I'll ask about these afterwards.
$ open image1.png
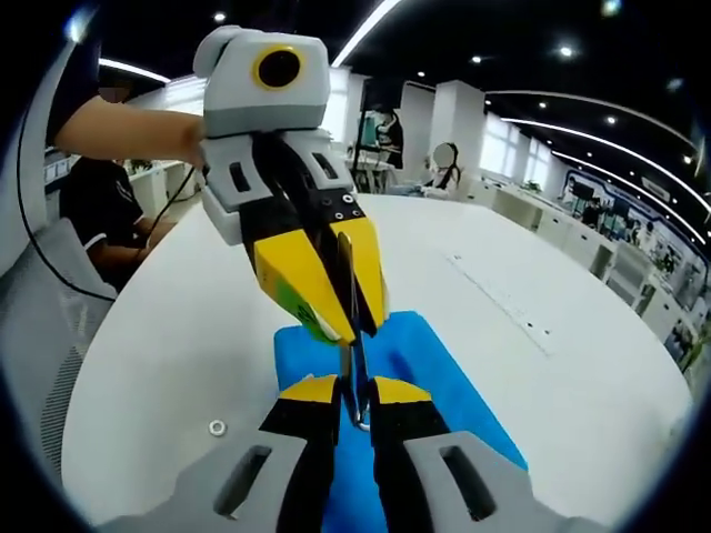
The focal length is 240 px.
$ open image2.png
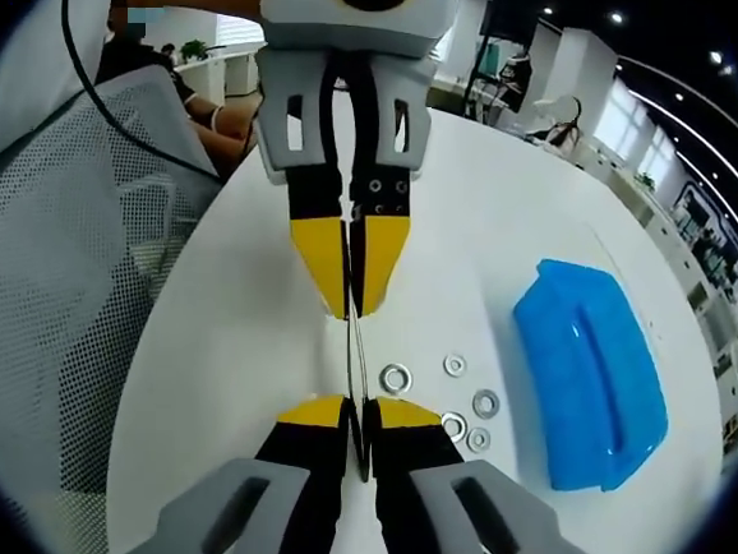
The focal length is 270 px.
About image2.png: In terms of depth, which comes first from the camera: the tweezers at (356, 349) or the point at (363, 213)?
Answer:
The point at (363, 213)
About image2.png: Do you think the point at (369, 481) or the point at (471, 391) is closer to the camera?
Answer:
The point at (369, 481)
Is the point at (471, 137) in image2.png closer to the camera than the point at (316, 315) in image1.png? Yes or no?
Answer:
No
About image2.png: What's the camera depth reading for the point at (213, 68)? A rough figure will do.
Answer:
Roughly 1972 mm
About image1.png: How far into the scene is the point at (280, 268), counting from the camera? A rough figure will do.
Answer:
Roughly 78 mm
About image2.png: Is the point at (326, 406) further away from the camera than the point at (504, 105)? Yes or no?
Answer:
No
